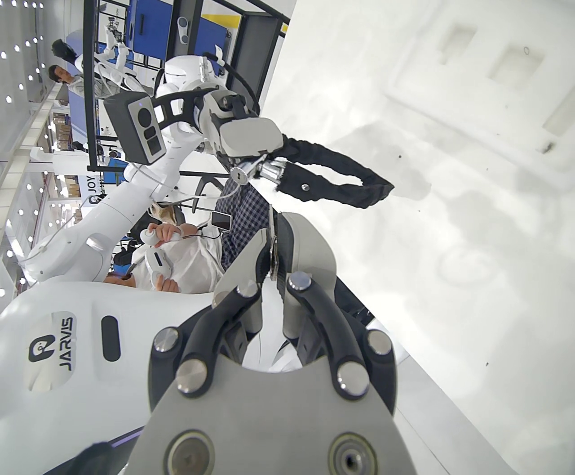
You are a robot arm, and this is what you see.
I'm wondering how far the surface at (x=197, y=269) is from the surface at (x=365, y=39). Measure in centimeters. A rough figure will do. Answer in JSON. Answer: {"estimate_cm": 91}
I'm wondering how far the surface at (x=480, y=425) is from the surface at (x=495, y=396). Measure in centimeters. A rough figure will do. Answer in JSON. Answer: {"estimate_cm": 7}
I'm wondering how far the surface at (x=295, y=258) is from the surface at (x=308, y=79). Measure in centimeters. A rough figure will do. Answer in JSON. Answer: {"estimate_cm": 58}
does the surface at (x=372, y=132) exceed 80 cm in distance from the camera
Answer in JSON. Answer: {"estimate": false}
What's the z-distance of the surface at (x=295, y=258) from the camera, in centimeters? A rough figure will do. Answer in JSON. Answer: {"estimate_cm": 10}
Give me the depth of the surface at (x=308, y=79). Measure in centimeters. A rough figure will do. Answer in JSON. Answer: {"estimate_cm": 53}
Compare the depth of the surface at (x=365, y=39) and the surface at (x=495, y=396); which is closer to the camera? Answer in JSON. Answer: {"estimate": "surface at (x=495, y=396)"}
